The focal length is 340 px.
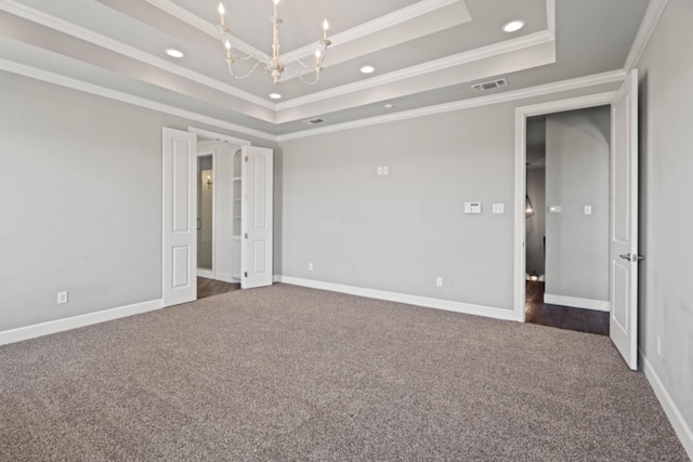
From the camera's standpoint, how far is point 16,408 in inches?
83.7

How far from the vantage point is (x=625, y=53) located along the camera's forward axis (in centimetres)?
301

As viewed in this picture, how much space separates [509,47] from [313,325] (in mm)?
3504

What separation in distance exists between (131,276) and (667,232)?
5.11 meters

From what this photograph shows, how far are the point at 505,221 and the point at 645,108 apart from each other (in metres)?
1.70

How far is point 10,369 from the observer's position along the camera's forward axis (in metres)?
2.67

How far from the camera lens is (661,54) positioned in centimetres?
229

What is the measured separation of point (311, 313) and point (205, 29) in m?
3.28

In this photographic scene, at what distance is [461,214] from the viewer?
437 cm

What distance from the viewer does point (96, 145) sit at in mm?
3816

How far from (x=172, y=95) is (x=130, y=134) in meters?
0.70

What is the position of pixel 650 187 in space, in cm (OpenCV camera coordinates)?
(225, -32, 253)

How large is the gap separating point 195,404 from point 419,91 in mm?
3722

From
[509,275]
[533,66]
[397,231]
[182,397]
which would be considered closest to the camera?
[182,397]

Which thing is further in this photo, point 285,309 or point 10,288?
point 285,309

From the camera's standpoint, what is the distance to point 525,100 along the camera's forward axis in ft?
12.9

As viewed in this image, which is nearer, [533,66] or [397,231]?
[533,66]

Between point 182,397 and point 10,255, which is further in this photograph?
point 10,255

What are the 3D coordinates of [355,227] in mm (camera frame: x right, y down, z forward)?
(144, -51, 5324)

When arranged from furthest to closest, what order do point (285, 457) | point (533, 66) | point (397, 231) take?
point (397, 231) → point (533, 66) → point (285, 457)

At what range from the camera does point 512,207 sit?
4.01m

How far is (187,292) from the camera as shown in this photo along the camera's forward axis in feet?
15.6

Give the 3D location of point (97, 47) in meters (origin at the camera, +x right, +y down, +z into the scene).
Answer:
(-2.37, -1.76, 3.26)
